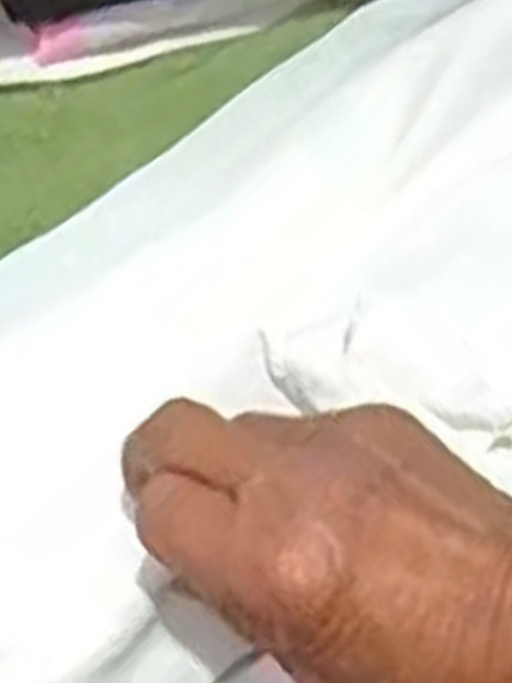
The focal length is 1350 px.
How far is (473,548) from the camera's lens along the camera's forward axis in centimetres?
34.3

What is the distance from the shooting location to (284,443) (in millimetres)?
359

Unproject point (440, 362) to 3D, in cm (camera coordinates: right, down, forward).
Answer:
(5.9, 0.7, 43.5)

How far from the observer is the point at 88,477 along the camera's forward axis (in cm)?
44.7

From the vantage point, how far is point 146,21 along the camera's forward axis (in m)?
0.51

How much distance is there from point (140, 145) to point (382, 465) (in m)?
0.21

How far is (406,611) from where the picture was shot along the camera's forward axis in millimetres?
336

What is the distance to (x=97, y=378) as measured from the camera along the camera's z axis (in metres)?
0.46

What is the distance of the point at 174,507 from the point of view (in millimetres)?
354

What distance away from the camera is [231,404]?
43.5 centimetres

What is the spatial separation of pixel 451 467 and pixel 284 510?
50mm

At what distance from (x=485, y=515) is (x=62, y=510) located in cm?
15.2

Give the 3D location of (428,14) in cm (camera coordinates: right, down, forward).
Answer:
(6.4, -12.1, 48.5)

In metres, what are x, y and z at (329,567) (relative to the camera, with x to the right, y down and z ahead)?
(0.018, 0.054, 0.337)

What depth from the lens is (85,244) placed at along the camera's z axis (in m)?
0.47
